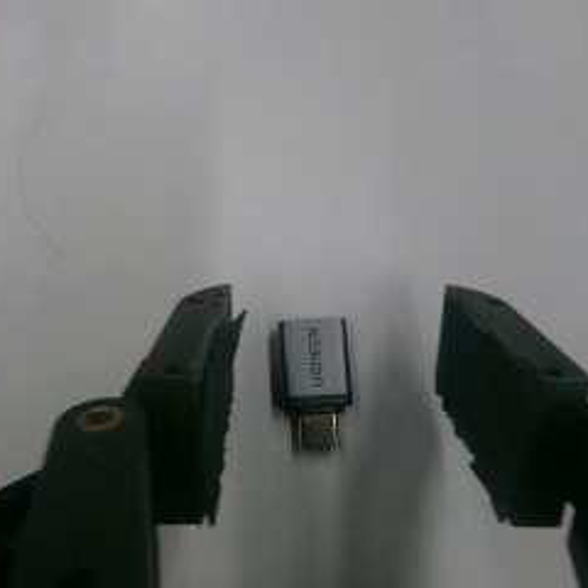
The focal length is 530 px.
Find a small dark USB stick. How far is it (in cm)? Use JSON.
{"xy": [314, 341], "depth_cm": 11.2}
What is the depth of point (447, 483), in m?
0.11
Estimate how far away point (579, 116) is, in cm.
13.9
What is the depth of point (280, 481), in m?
0.11
